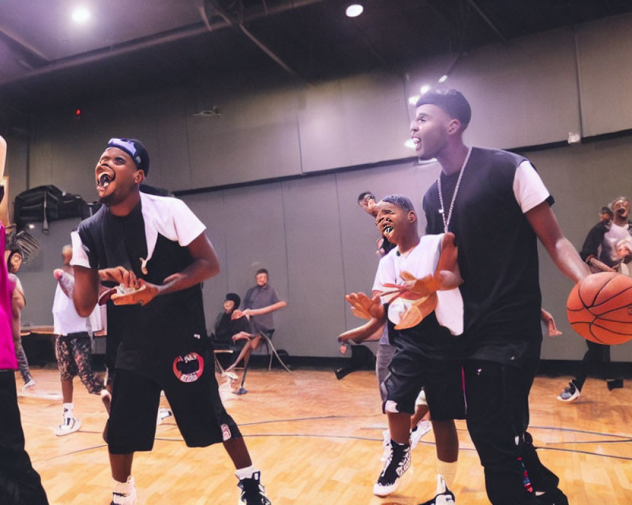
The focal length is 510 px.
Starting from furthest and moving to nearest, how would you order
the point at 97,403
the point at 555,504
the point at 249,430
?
the point at 97,403 > the point at 249,430 > the point at 555,504

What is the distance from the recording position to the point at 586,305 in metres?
1.69

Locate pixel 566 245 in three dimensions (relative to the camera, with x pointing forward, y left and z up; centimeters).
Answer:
(179, -87, 2)

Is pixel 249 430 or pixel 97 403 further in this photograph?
pixel 97 403

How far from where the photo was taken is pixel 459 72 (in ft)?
22.5

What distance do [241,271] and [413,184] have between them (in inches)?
120

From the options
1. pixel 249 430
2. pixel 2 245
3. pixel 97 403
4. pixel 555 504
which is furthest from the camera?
pixel 97 403

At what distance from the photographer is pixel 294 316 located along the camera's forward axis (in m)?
7.92

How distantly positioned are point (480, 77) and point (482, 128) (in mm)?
662

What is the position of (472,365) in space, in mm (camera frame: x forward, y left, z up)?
(1937, -588, -427)

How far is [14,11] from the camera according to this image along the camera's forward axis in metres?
6.45

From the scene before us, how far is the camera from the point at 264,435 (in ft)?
13.6

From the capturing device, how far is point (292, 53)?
7523 mm

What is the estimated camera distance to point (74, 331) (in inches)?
188

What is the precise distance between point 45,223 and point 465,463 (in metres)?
8.37

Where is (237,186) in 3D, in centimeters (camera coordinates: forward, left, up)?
(835, 127, 107)

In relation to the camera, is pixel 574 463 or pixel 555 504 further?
pixel 574 463

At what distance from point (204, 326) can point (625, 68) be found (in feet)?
19.8

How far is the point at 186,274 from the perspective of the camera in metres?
2.30

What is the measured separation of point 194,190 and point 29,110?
3961mm

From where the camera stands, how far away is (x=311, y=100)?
25.6ft

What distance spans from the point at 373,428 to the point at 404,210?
2.37m

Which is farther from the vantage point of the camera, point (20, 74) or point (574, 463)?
point (20, 74)
